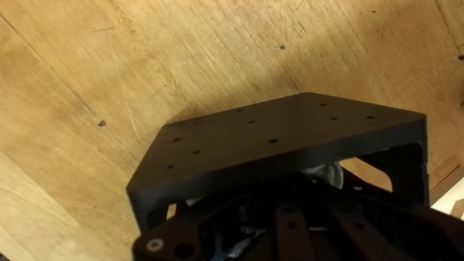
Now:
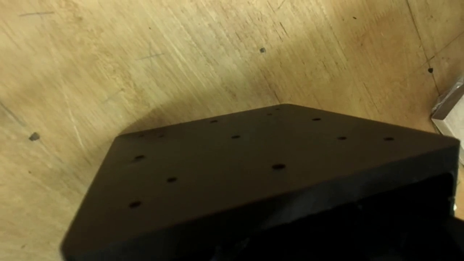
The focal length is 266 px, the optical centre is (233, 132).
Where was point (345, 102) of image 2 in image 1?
[366, 92]
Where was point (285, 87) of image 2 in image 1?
[305, 79]
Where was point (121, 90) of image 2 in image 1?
[164, 86]
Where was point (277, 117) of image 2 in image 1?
[291, 106]
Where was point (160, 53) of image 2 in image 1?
[194, 55]
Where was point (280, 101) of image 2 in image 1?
[299, 92]
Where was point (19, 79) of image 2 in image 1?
[91, 80]
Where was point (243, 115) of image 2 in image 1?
[264, 105]
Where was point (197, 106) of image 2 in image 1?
[225, 98]
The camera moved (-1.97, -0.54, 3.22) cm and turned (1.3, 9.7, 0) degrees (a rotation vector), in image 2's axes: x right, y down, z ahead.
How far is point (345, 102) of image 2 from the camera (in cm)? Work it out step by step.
Match in image 1: (366, 92)
Lens distortion: small
Without the rotation = (366, 92) rotated by (-1.3, -9.7, 0) degrees = (313, 101)
Parallax in x = 313 − 345 = -32 px
Pixels from centre = 313 − 233 = 80 px
Depth = (focal length × move right − pixels from centre × move ahead) ÷ parallax = (266 × (-1.97) − 80 × 3.22) ÷ (-32) = (-524.02 − 257.6) ÷ (-32) = -781.62 ÷ (-32) = 24.4 cm
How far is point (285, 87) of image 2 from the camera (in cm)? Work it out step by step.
Match in image 1: (305, 79)
Lens distortion: small
Without the rotation = (305, 79) rotated by (-1.3, -9.7, 0) degrees = (258, 87)
Parallax in x = 258 − 285 = -27 px
Pixels from centre = 258 − 233 = 25 px
Depth = (focal length × move right − pixels from centre × move ahead) ÷ parallax = (266 × (-1.97) − 25 × 3.22) ÷ (-27) = (-524.02 − 80.5) ÷ (-27) = -604.52 ÷ (-27) = 22.4 cm
